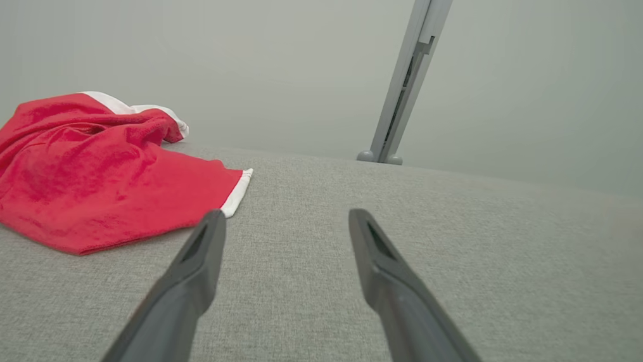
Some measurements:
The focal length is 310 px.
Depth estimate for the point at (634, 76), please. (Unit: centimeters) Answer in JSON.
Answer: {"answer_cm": 75.4}
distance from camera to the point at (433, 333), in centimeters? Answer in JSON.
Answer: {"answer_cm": 6.3}
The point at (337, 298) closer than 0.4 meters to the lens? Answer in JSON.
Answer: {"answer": true}
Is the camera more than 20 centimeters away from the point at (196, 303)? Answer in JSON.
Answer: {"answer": false}
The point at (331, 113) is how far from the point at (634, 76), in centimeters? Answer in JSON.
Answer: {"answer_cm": 71.1}
